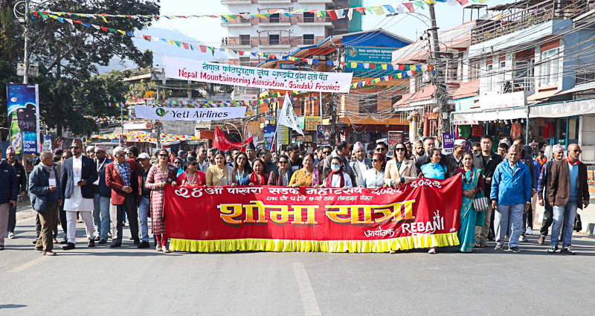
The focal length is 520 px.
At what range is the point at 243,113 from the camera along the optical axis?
1906cm

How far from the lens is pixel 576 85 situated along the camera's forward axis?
64.3 feet

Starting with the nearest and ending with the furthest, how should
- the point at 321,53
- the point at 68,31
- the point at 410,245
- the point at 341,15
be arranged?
the point at 410,245 → the point at 341,15 → the point at 68,31 → the point at 321,53

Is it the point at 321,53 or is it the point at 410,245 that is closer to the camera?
the point at 410,245

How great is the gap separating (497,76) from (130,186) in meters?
19.5

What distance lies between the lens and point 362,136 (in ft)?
140

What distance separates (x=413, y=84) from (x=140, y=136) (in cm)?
2348

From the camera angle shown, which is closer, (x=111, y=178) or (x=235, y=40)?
(x=111, y=178)

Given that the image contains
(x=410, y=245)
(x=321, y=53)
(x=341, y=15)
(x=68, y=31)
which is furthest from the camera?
(x=321, y=53)

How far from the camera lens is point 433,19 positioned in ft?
55.3

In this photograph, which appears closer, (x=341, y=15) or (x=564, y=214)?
(x=564, y=214)

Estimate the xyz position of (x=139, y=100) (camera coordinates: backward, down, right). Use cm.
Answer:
(-4847, -538, -1485)

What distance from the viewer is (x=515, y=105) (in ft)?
69.1

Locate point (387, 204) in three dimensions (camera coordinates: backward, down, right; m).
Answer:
(-8.50, 0.77, 1.49)

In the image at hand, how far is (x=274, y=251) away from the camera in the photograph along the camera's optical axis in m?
8.41

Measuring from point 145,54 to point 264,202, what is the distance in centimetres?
2860

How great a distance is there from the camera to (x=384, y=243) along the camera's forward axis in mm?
8359

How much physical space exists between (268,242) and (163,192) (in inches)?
78.6

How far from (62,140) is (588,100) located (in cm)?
2679

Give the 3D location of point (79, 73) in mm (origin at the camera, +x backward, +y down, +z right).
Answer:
(-31078, -5107, -13149)

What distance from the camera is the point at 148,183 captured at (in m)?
8.91

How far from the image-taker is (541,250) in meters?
8.79

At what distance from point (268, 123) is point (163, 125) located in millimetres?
26295
